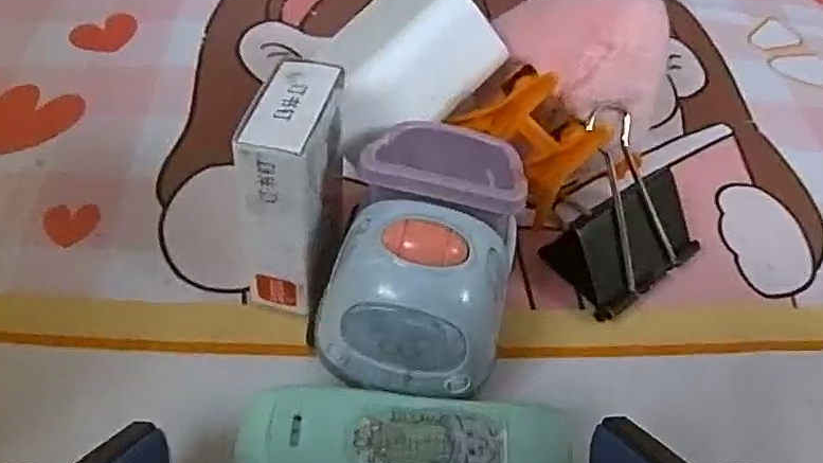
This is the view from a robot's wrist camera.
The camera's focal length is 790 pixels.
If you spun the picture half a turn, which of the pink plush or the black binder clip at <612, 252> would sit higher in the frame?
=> the black binder clip
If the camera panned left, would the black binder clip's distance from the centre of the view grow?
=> yes
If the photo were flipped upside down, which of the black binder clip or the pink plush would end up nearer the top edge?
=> the black binder clip
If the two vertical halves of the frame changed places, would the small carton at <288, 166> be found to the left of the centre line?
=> no
